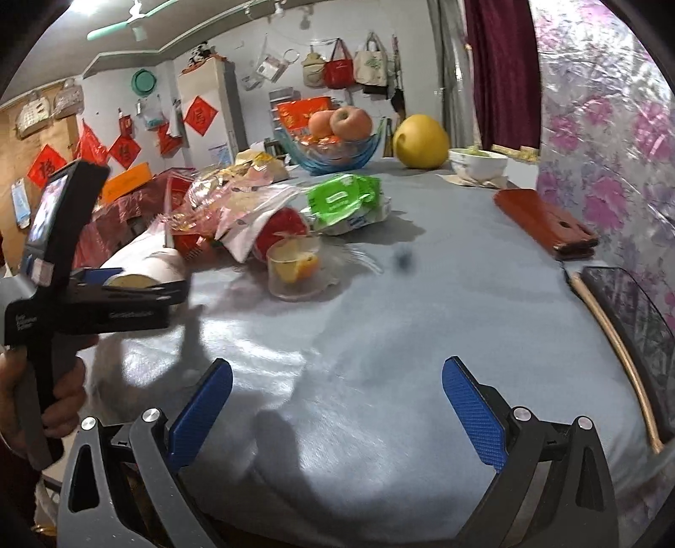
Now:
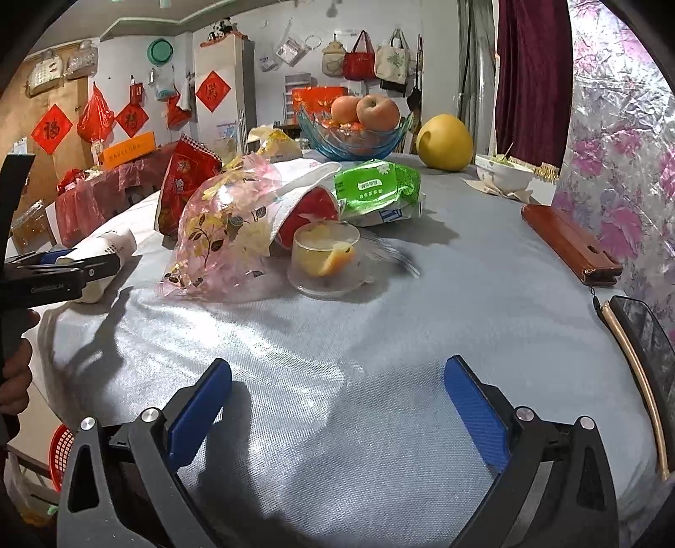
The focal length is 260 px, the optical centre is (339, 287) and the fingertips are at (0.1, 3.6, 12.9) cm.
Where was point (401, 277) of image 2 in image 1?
[363, 275]
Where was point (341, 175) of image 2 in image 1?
[312, 192]
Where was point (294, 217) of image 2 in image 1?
[268, 236]
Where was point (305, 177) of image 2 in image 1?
[268, 203]
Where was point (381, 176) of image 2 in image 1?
[346, 188]
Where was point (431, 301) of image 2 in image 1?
[388, 293]
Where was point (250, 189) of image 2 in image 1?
[228, 215]
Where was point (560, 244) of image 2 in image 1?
[532, 224]
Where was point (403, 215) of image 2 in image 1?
[367, 220]
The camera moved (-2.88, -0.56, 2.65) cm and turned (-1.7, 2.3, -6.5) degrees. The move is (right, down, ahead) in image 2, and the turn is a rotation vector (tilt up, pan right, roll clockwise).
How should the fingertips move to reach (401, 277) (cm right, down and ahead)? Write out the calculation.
In image 1: (363, 275)
Lens distortion: small
Corrected for the turn = (363, 275) rotated by (1.7, -2.3, 6.5) degrees = (354, 270)
Shift in x = 354 − 401 = -47 px
Pixels from centre = 354 − 339 = 15 px
Depth = (focal length × move right − pixels from centre × move ahead) ÷ shift = (260 × (-2.88) − 15 × 2.65) ÷ (-47) = (-748.8 − 39.75) ÷ (-47) = -788.55 ÷ (-47) = 16.8 cm
Right of the camera = (x − centre x) × depth ÷ focal length = (401 − 339) × 16.8 ÷ 260 = 4.0 cm
Down from the camera = (y − centre y) × depth ÷ focal length = (277 − 287) × 16.8 ÷ 260 = -0.6 cm
Offset = (right, down, depth) − fingertips = (4.0, -0.6, 16.8) − (0.1, 3.6, 12.9) = (3.9, -4.2, 3.9) cm
Would the fingertips close on that exact spot? no
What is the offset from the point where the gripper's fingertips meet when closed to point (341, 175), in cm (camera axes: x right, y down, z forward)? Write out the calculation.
In image 1: (312, 192)
Lens distortion: small
Corrected for the turn = (312, 192) rotated by (1.7, -2.3, 6.5) degrees = (313, 180)
Shift in x = 313 − 341 = -28 px
Pixels from centre = 313 − 339 = -26 px
Depth = (focal length × move right − pixels from centre × move ahead) ÷ shift = (260 × (-2.88) − (-26) × 2.65) ÷ (-28) = (-748.8 − (-68.9)) ÷ (-28) = -679.9 ÷ (-28) = 24.3 cm
Right of the camera ≈ 0.1 cm
Down from the camera ≈ -11.2 cm
Offset = (right, down, depth) − fingertips = (0.1, -11.2, 24.3) − (0.1, 3.6, 12.9) = (0.0, -14.8, 11.4) cm
Would the fingertips close on that exact spot? no
